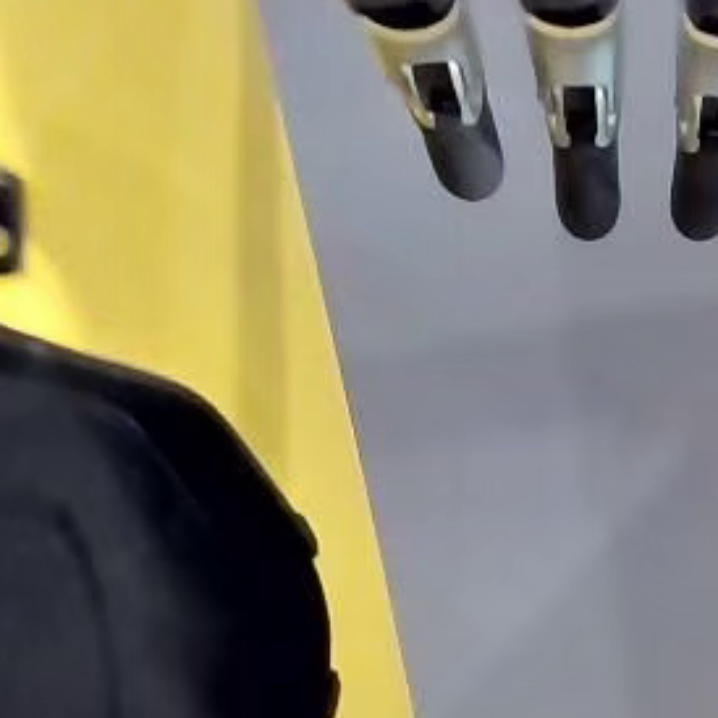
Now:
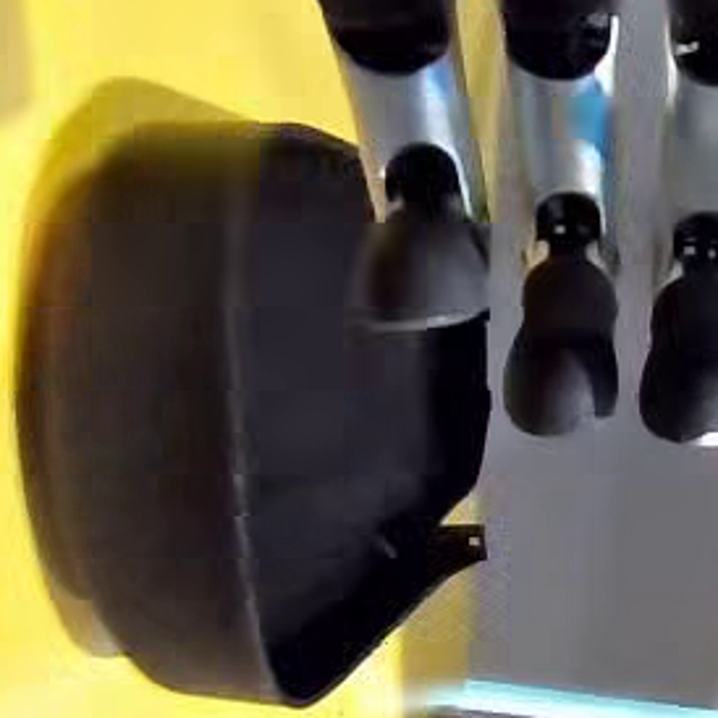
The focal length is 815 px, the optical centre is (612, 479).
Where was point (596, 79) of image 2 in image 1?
moved
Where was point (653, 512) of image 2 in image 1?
[678, 687]
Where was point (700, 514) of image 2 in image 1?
out of view
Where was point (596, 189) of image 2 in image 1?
moved
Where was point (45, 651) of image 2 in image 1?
out of view
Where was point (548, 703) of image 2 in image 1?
out of view
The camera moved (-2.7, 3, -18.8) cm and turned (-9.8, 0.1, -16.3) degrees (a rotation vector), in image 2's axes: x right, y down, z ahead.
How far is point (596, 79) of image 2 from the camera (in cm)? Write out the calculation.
Match in image 1: it moved, so can't triangulate
Depth ≈ 11.1 cm
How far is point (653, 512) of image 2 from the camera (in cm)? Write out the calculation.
Match in image 1: (678, 687)
Lens distortion: small
With the camera's turn undone = (678, 687) rotated by (9.8, -0.1, 16.3) degrees = (635, 555)
Parallax in y = 555 − 512 = 43 px
Pixels from centre = 555 − 479 = 76 px
Depth = (focal length × move down − pixels from centre × move ahead) / parallax = (815 × 3 − 76 × (-18.8)) / 43 = (2445 − (-1428.8)) / 43 = 3873.8 / 43 = 90.1 cm
